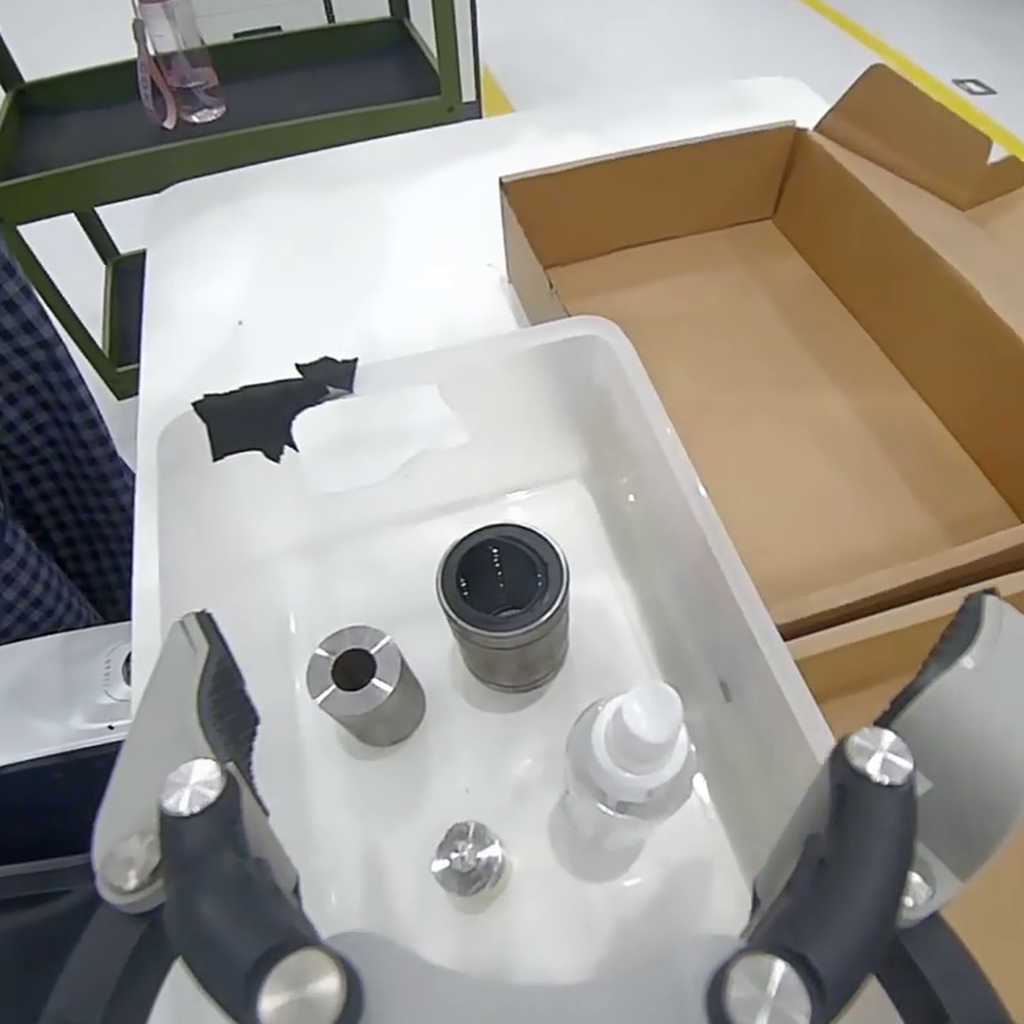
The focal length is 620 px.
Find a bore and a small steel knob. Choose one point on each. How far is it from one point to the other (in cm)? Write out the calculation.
Bore: at (361, 684), depth ~ 25.8 cm
Small steel knob: at (464, 862), depth ~ 21.3 cm
Gap across the image ~ 7.3 cm
Depth gap = 25.8 - 21.3 = 4.5 cm
Straight-line distance = sqrt(gap across the image**2 + depth gap**2) = sqrt(7.3**2 + 4.5**2) = 8.6 cm
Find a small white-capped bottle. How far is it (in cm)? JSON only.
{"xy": [629, 759], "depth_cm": 15.7}
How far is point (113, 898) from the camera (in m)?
0.077
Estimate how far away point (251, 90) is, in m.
0.955
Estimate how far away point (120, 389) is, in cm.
103.3
